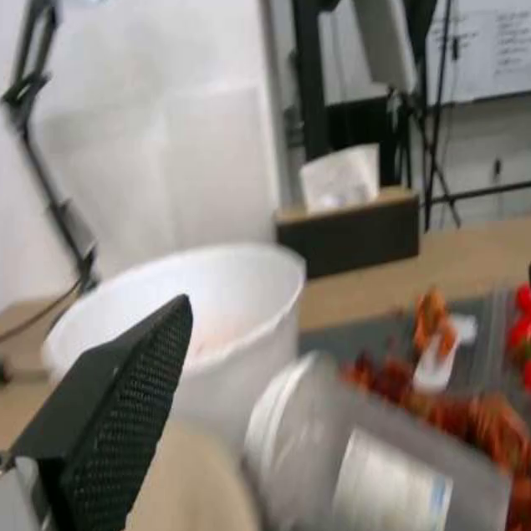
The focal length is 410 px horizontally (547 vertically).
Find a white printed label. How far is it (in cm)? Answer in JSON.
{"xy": [390, 499], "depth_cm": 21.3}
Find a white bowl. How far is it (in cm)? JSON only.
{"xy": [242, 288], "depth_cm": 48.4}
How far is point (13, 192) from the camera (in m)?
0.679
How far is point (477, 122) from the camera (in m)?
2.552
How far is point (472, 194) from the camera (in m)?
2.673
